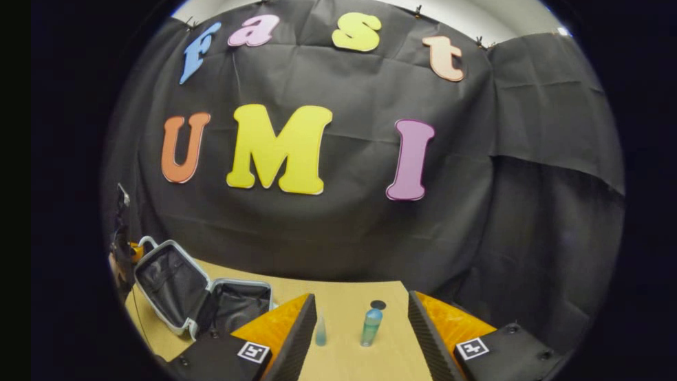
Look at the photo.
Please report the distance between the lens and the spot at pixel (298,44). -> 68cm
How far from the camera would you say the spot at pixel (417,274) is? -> 84cm
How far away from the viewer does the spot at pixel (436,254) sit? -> 84cm
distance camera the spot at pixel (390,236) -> 79cm
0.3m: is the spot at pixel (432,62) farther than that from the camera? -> yes
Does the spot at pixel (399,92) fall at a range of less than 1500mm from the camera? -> yes
